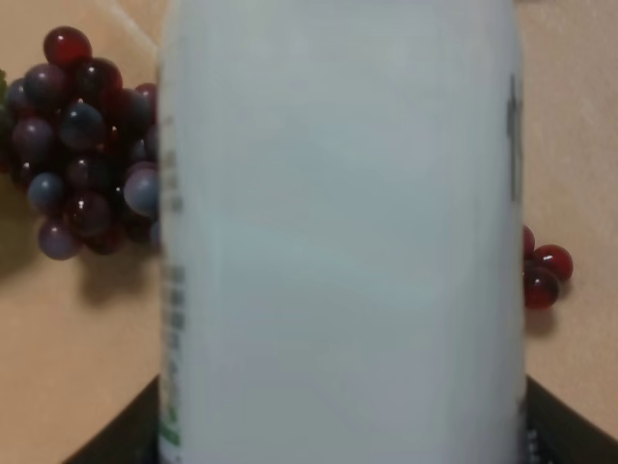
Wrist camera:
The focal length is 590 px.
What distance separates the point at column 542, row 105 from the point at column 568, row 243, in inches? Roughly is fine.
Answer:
3 inches
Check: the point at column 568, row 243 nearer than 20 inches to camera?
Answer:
Yes
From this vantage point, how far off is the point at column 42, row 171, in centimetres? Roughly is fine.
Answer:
26 centimetres
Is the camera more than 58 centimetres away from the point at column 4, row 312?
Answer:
No
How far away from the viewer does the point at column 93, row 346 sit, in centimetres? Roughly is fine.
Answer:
28 centimetres
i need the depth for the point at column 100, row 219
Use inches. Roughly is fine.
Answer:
10 inches
